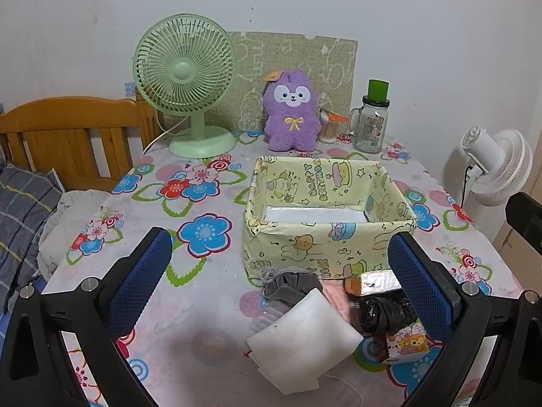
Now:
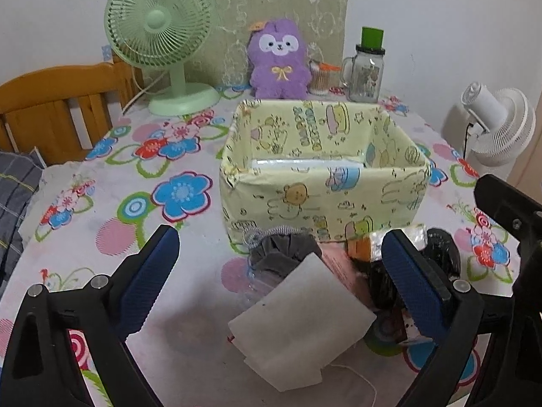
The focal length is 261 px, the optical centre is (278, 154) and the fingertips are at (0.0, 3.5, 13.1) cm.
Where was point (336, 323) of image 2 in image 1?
[332, 341]
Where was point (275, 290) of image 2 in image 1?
[285, 315]
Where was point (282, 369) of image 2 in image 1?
[288, 376]
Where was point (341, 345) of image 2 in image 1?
[335, 359]
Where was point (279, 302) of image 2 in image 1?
[287, 324]
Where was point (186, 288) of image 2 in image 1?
[209, 312]
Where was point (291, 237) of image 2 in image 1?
[299, 275]
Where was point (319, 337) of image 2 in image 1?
[318, 352]
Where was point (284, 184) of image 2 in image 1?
[296, 234]
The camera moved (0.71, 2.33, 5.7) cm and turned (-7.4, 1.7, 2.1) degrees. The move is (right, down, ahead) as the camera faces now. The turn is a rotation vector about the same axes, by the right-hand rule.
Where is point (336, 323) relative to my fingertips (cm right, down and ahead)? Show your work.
In image 1: (332, 341)
Lens distortion: too large to triangulate
Depth by eye ~ 15.0 cm
Right of the camera ~ 4.0 cm
Down from the camera ~ 11.7 cm
Offset = (right, down, depth) - fingertips = (4.0, 11.7, 15.0) - (0.0, 3.5, 13.1) = (4.0, 8.2, 1.9) cm
Is that point where the fingertips would close? no
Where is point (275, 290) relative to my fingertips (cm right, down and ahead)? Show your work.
In image 1: (285, 315)
Lens distortion: too large to triangulate
Depth by eye ~ 16.6 cm
Right of the camera ~ -0.2 cm
Down from the camera ~ 9.6 cm
Offset = (right, down, depth) - fingertips = (-0.2, 9.6, 16.6) - (0.0, 3.5, 13.1) = (-0.2, 6.1, 3.5) cm
Is that point where the fingertips would close? no
